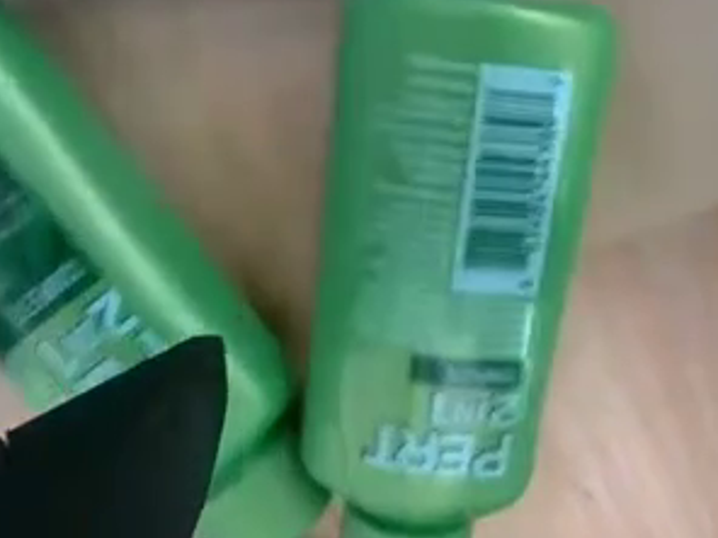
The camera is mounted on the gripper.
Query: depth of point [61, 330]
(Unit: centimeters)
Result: Roughly 12.1 centimeters
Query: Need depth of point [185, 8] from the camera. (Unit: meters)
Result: Roughly 0.128 meters
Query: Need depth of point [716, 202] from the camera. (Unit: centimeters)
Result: Roughly 12.2 centimeters
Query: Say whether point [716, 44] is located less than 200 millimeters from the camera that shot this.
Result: Yes
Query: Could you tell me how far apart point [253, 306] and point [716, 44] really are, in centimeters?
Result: Roughly 8.8 centimeters
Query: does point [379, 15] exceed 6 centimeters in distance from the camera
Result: Yes
